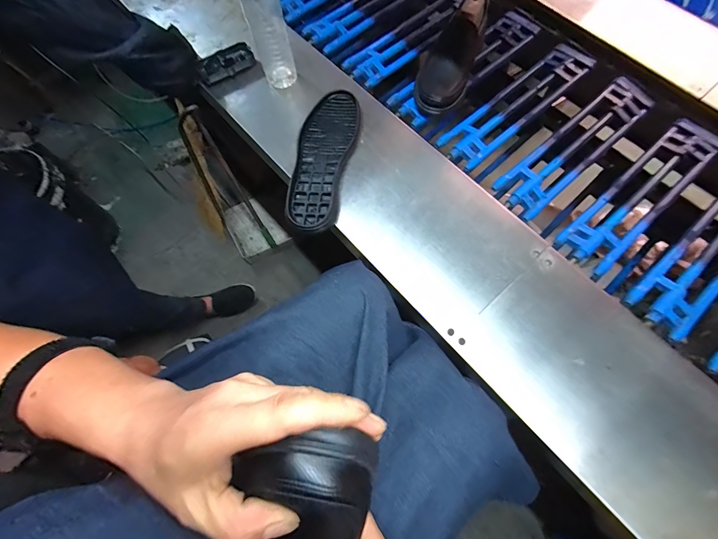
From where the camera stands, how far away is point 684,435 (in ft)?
1.466

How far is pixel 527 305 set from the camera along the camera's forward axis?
50.5 cm

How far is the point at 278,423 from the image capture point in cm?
18.0

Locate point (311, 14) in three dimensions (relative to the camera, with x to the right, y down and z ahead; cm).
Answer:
(-11.4, -61.3, 81.1)

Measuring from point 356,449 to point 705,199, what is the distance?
80.8 cm

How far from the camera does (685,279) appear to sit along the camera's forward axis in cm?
55.3

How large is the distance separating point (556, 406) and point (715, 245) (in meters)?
0.427

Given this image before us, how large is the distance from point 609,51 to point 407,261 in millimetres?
648

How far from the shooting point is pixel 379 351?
1.490 feet

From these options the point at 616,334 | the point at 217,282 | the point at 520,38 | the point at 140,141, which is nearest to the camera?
the point at 616,334

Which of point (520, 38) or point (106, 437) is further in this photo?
point (520, 38)

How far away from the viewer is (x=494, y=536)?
3.490 feet

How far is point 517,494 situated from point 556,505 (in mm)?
761

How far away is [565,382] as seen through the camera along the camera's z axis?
0.466m

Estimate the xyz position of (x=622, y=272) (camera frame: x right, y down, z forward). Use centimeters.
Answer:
(61.1, 0.7, 77.5)

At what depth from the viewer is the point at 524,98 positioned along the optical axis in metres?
0.678

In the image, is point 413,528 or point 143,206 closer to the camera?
point 413,528

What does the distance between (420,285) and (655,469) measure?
377mm

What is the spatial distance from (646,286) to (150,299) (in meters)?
1.210

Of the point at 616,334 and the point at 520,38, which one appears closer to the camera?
the point at 616,334

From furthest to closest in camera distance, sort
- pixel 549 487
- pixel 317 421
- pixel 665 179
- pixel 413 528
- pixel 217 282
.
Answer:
pixel 217 282 → pixel 549 487 → pixel 665 179 → pixel 413 528 → pixel 317 421

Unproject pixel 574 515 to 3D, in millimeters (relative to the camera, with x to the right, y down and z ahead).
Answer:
(608, 692, 959)

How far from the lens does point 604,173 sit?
84.0 centimetres
